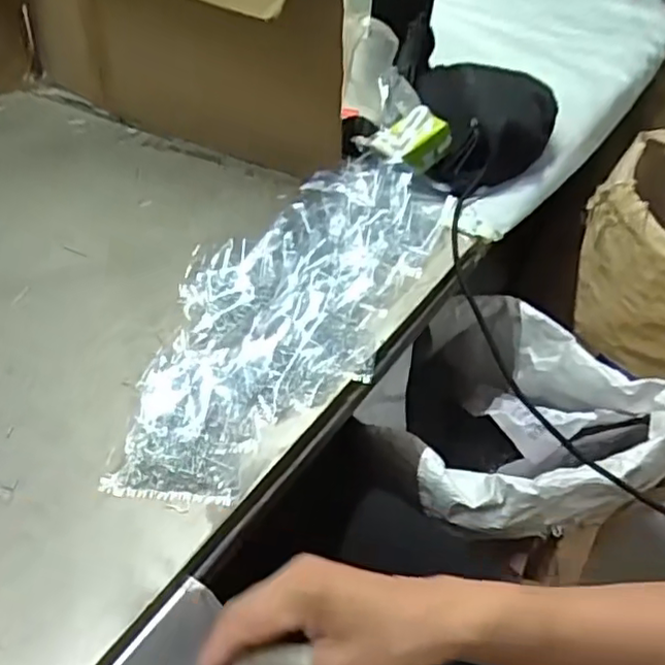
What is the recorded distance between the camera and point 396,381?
2.512ft

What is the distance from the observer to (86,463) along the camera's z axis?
1.452 feet

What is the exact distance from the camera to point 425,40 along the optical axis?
94.3 centimetres

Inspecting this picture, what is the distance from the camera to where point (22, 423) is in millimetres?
468

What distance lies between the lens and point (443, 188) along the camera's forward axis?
0.757 m

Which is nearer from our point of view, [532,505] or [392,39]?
[532,505]

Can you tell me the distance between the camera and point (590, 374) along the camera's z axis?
2.303ft

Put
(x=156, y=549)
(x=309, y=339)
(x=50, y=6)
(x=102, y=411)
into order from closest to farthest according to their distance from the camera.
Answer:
(x=156, y=549) → (x=102, y=411) → (x=309, y=339) → (x=50, y=6)

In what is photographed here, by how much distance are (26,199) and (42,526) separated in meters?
0.453

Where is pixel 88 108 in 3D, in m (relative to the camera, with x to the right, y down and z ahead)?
(-0.339, -0.305, 0.907)

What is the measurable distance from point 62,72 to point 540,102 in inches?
25.26

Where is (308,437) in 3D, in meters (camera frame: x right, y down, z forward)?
(-0.019, 0.081, 0.487)

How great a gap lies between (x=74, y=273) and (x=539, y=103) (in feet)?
1.911

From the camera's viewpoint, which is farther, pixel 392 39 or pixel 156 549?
pixel 392 39

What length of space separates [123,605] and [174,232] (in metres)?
0.420

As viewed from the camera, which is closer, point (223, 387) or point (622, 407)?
point (223, 387)

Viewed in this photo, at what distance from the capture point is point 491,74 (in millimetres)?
871

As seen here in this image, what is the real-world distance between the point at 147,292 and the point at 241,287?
0.326ft

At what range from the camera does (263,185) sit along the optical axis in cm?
76.5

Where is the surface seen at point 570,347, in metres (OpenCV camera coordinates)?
(0.255, 0.020, 0.730)

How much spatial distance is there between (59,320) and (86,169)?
279 millimetres

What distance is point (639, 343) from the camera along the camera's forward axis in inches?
34.72

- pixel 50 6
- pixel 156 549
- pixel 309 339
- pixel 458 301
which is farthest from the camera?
pixel 50 6
